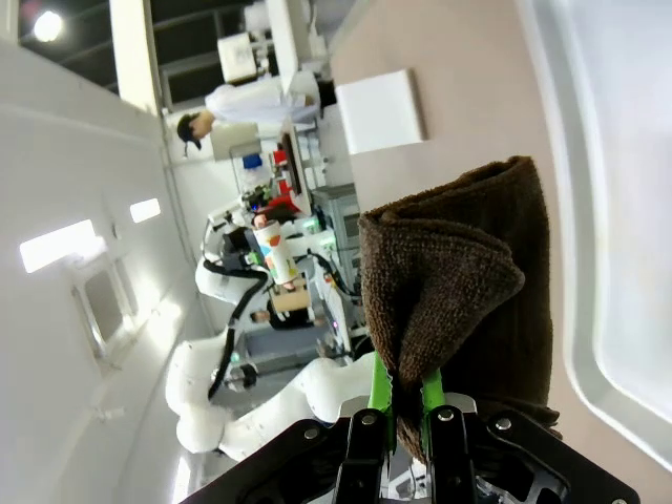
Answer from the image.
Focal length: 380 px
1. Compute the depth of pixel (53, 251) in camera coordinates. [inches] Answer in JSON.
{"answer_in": 82.0}
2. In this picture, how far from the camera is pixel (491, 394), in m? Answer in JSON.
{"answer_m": 0.135}
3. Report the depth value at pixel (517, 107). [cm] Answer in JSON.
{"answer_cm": 30.1}
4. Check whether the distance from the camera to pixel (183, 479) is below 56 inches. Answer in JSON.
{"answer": false}
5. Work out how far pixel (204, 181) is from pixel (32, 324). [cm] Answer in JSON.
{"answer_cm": 427.4}
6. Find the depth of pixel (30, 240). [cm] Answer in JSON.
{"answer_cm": 184.7}
